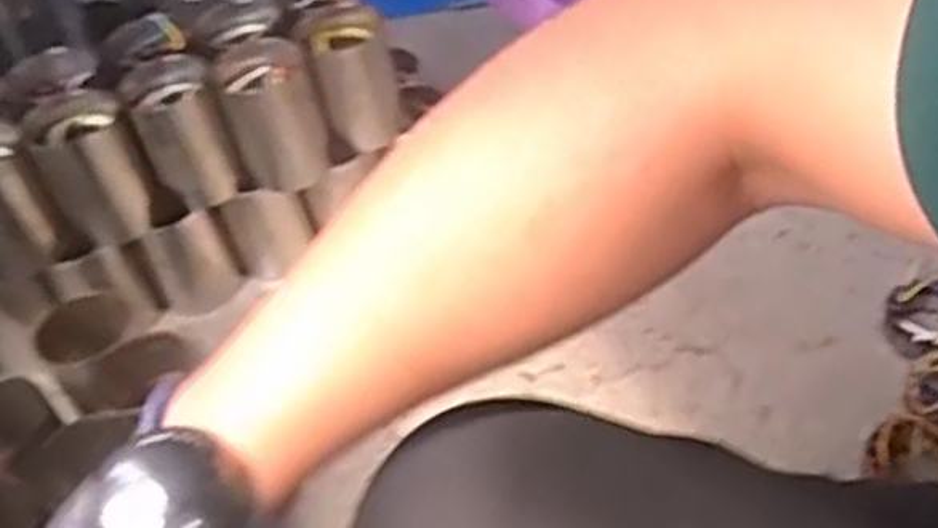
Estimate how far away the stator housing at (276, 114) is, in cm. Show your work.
Edges: (246, 41), (300, 190)
Real size ≈ 16.7 cm
Size in the image = sqrt((300 - 246)^2 + (190 - 41)^2) = 158 px
Focal length ≈ 1070 px
Depth = focal length * real size / size in the image = 1070 * 16.7 / 158 = 113.1 cm
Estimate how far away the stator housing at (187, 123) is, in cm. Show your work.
Edges: (155, 60), (207, 208)
Real size ≈ 16.2 cm
Size in the image = sqrt((207 - 155)^2 + (208 - 60)^2) = 157 px
Depth = focal length * real size / size in the image = 1070 * 16.2 / 157 = 110.4 cm
